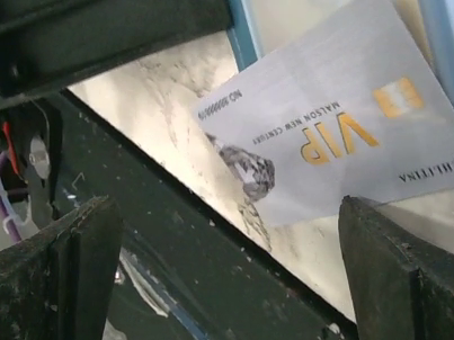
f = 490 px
Input: Can the hand, opened 1 inch, get around the grey VIP card near (331, 124)?
Output: no
Input: Checking: how far is the grey VIP card near (331, 124) from my camera right now in inches?
Output: The grey VIP card near (331, 124) sits about 5.8 inches away.
